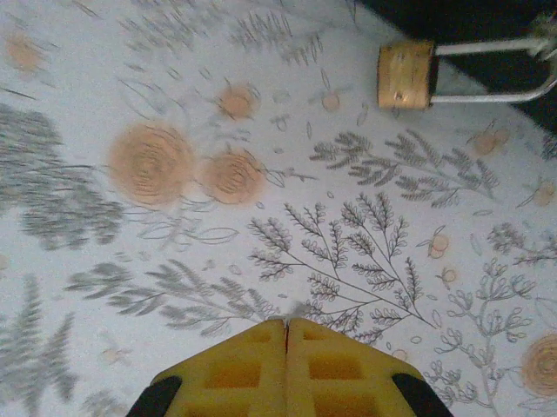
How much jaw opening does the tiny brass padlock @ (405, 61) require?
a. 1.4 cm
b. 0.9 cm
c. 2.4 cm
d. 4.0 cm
c
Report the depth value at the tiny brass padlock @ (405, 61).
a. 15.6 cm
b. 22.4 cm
a
